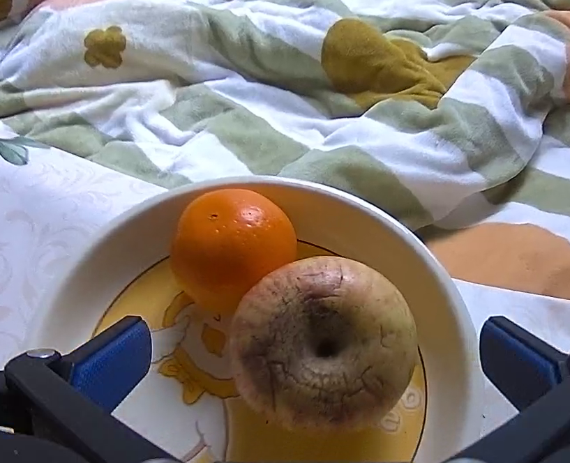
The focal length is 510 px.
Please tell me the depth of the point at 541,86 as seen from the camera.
54.8 centimetres

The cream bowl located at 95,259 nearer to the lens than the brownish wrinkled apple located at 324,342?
no

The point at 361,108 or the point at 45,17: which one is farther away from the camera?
the point at 45,17

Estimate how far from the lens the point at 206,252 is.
21.9 centimetres

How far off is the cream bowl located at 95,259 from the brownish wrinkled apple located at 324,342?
12.3 centimetres

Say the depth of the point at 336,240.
25.4 centimetres

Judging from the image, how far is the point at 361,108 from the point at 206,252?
39.9 centimetres

